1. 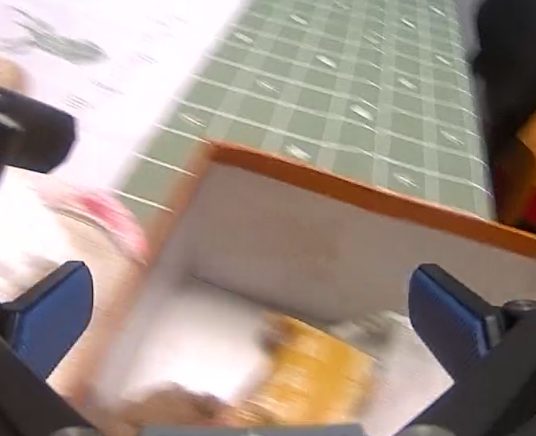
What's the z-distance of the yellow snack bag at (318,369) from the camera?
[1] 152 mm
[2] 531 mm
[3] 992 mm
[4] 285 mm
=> 4
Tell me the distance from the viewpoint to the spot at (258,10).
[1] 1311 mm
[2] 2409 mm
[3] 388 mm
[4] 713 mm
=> 4
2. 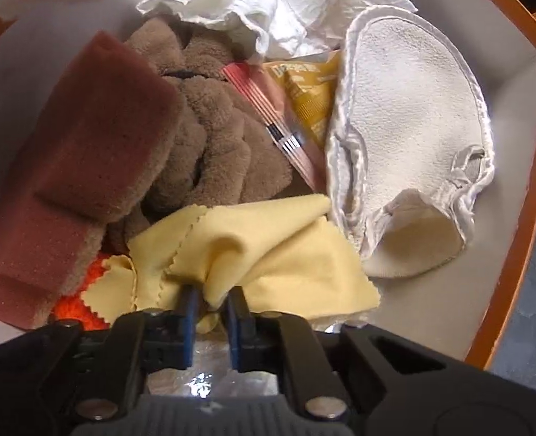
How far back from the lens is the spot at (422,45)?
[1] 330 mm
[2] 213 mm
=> 2
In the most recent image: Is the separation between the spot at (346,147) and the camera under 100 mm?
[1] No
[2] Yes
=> 1
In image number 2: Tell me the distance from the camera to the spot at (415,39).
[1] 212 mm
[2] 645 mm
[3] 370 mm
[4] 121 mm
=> 1
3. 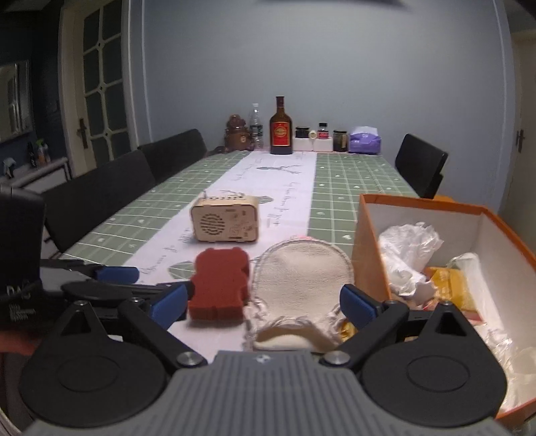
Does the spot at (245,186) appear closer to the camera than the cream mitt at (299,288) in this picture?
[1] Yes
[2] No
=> 2
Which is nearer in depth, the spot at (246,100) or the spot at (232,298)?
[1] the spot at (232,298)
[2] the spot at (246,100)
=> 1
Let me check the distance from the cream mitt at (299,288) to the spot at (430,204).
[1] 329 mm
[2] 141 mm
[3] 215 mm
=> 3
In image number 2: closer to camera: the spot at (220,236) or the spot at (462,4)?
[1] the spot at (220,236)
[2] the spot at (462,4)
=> 1
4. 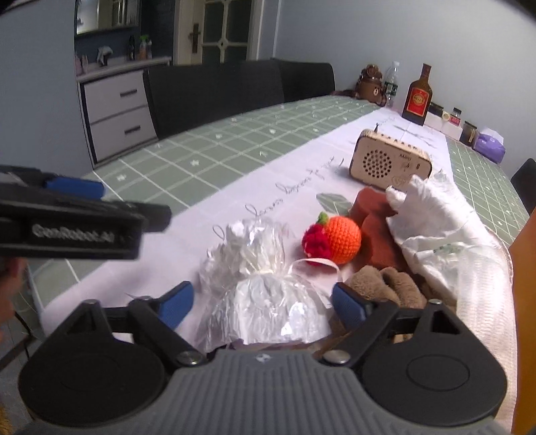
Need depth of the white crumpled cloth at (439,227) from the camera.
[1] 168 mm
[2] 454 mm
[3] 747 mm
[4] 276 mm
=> 1
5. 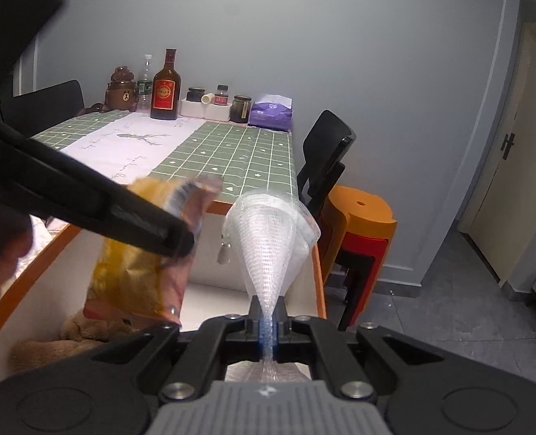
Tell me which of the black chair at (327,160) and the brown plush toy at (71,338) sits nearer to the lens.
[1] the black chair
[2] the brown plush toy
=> 2
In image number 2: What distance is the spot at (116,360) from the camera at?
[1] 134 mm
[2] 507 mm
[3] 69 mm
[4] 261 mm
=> 3
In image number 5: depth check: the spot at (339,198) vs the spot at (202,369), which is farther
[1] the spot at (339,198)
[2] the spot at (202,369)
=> 1
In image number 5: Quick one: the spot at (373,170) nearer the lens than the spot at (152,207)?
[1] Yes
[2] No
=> 2
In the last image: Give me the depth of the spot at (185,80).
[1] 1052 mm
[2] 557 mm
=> 1
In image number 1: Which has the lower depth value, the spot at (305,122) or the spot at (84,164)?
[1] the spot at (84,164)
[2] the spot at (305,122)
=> 1
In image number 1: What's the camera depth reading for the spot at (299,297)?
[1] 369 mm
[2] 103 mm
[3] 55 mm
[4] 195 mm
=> 1
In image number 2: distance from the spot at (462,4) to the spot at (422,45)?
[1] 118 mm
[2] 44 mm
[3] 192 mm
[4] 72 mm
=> 2
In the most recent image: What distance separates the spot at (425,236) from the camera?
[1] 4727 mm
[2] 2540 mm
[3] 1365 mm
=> 3
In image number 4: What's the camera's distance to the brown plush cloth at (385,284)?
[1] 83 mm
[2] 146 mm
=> 2
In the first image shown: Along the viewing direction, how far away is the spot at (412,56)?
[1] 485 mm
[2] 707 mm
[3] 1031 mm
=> 2
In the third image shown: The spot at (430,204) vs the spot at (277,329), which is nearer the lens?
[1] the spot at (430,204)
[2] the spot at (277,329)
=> 2
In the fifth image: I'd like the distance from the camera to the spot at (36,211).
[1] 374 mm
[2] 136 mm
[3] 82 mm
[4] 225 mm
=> 3
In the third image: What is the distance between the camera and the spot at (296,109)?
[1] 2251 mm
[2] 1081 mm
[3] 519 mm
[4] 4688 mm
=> 2
